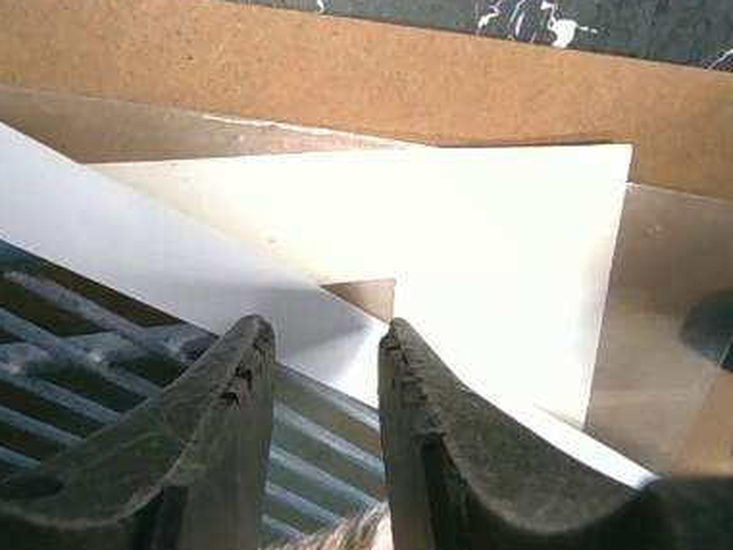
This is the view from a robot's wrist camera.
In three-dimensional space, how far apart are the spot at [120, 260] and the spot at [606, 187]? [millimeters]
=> 101 millimeters or so.
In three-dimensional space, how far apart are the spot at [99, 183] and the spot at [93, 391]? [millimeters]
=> 36 millimeters or so.
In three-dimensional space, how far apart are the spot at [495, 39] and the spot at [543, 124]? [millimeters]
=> 21 millimeters or so.
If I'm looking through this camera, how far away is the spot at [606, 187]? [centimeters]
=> The spot at [606, 187] sits about 17.6 centimeters away.
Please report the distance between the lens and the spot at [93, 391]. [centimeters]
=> It's about 13.8 centimeters away.
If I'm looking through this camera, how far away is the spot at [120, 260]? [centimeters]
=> It's roughly 13.2 centimeters from the lens.
